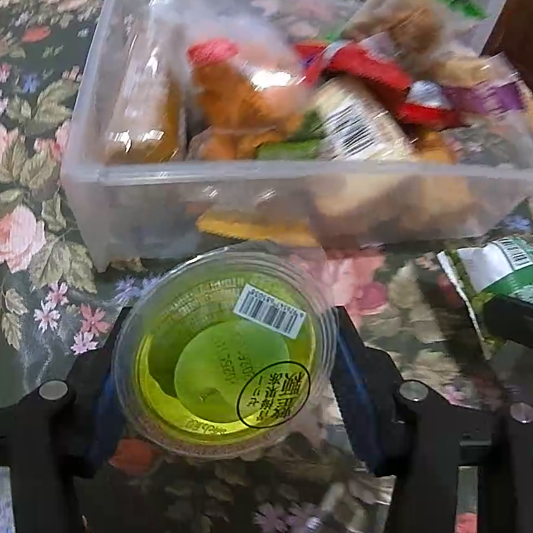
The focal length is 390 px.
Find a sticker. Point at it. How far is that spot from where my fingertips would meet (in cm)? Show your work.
Where the fingertips would meet: pixel (235, 317), depth ≈ 13.1 cm
Sticker: pixel (254, 305), depth ≈ 9.4 cm
Forward = object depth − fingertip depth = 9.4 − 13.1 = -3.7 cm
Right of the fingertips ≈ 0.5 cm
Down from the fingertips ≈ -1.3 cm
Distance = √(forward² + right² + down²) = √((-3.7)² + 0.5² + (-1.3)²) = 4.0 cm
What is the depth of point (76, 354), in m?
0.16
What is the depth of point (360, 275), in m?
0.20
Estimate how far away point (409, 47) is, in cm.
20.2
